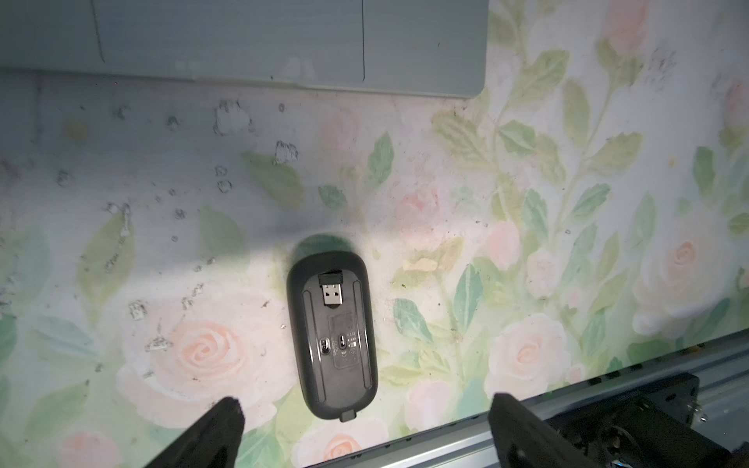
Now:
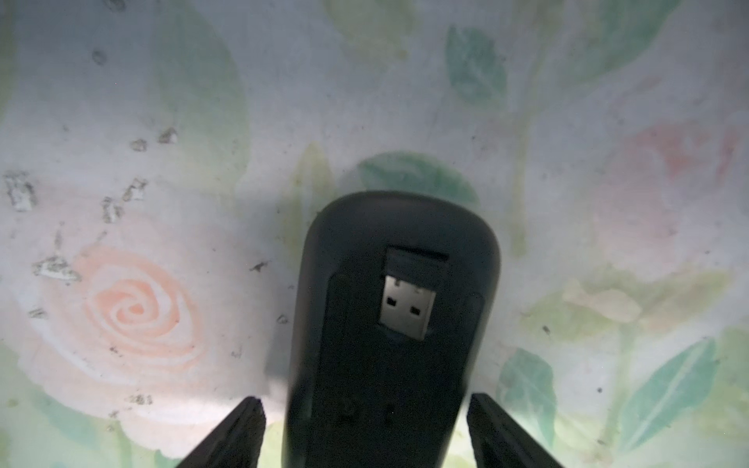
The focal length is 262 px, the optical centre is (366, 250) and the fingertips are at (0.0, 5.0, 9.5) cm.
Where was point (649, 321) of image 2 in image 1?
[442, 266]
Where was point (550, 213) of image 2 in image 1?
[382, 238]
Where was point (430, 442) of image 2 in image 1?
[366, 350]
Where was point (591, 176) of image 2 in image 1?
[392, 219]
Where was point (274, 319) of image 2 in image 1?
[278, 328]
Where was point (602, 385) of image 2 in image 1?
[439, 301]
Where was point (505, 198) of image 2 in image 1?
[363, 238]
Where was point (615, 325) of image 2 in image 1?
[430, 273]
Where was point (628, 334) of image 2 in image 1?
[437, 275]
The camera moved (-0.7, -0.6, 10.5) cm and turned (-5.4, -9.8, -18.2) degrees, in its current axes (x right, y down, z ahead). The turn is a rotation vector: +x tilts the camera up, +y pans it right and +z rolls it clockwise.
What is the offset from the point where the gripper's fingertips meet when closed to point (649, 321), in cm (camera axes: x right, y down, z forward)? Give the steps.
In image 1: (442, 266)
Lens distortion: small
Without the rotation = (442, 266) rotated by (5.4, 9.8, 18.2) degrees = (487, 274)
Parallax in x = 487 - 649 = -162 px
Pixels from centre = 487 - 366 = 121 px
Depth = (focal length * move right - pixels from centre * move ahead) / parallax = (262 * (-0.7) - 121 * 10.5) / (-162) = (-183.4 - 1270.5) / (-162) = -1453.9 / (-162) = 9.0 cm
Right of the camera ~ 9.8 cm
Down from the camera ~ 2.2 cm
Offset = (right, down, depth) - fingertips = (9.8, 2.2, 9.0) - (0.0, 5.0, 9.5) = (9.8, -2.8, -0.5) cm
Is that point where the fingertips would close? no
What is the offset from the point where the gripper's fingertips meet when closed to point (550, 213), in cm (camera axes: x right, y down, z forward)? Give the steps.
In image 1: (382, 238)
Lens distortion: small
Without the rotation = (382, 238) rotated by (5.4, 9.8, 18.2) degrees = (435, 226)
Parallax in x = 435 - 550 = -115 px
Pixels from centre = 435 - 366 = 69 px
Depth = (focal length * move right - pixels from centre * move ahead) / parallax = (262 * (-0.7) - 69 * 10.5) / (-115) = (-183.4 - 724.5) / (-115) = -907.9 / (-115) = 7.9 cm
Right of the camera = (x - centre x) * depth / focal length = (550 - 366) * 7.9 / 262 = 5.5 cm
Down from the camera = (y - centre y) * depth / focal length = (213 - 250) * 7.9 / 262 = -1.1 cm
Offset = (right, down, depth) - fingertips = (5.5, -1.1, 7.9) - (0.0, 5.0, 9.5) = (5.5, -6.1, -1.6) cm
Is that point where the fingertips would close? no
